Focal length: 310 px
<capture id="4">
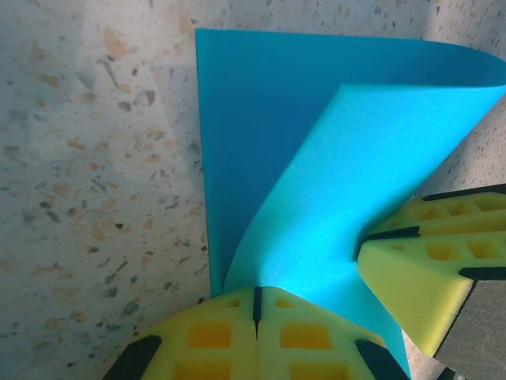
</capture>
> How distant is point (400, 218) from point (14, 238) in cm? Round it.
13 cm
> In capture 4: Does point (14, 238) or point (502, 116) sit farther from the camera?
Point (502, 116)
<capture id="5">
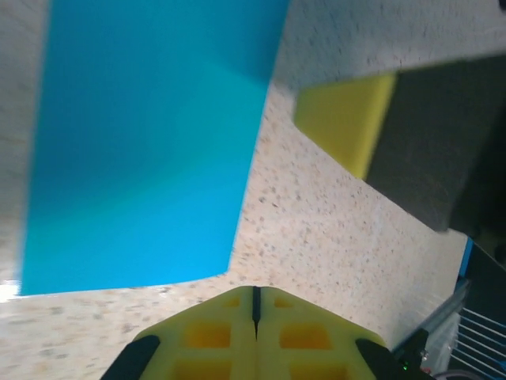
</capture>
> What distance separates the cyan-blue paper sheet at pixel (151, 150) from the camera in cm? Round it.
13 cm
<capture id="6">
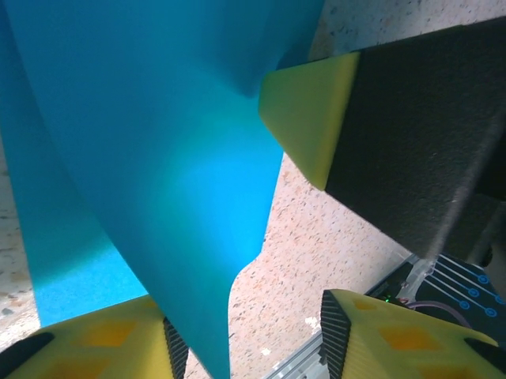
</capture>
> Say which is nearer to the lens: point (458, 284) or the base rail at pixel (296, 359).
The base rail at pixel (296, 359)
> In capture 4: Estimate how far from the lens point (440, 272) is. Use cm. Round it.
10 cm
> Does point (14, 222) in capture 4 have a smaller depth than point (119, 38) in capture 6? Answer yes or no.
Yes
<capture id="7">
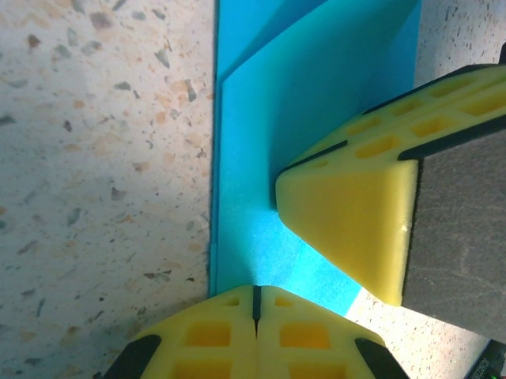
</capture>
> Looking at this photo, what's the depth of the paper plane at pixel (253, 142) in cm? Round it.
8 cm
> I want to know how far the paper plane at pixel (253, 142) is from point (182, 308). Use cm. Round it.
5 cm
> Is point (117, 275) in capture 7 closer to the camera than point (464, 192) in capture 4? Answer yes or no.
Yes
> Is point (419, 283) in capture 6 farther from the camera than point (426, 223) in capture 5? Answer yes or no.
Yes
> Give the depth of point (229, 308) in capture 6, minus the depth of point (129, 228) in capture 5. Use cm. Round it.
4 cm
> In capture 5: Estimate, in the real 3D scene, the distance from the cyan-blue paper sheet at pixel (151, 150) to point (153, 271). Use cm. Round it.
6 cm
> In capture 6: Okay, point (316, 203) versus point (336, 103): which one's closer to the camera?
Point (336, 103)
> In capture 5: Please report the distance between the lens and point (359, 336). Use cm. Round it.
6 cm
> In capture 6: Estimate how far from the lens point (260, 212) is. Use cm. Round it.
15 cm
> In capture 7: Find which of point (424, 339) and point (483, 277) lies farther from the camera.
Point (424, 339)
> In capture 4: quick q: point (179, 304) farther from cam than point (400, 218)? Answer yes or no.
No
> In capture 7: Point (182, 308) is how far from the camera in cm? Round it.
8 cm
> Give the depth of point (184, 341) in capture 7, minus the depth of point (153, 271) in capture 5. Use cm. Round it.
-8 cm
